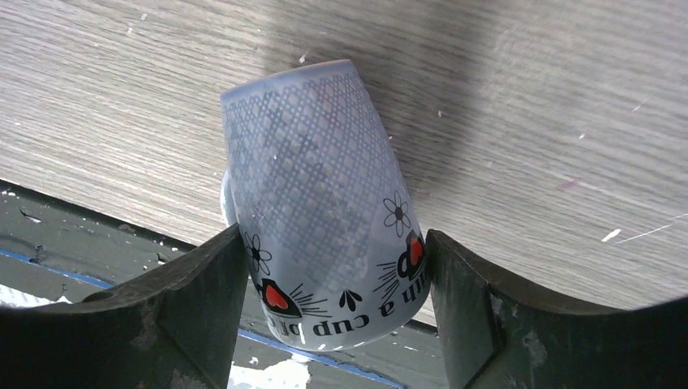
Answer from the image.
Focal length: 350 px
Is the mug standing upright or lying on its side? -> Lying on its side
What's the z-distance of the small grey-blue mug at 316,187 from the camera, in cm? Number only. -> 11.0
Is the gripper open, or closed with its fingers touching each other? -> Open, with the mug between its fingers
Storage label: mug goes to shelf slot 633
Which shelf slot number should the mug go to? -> Slot 633
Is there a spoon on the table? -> No
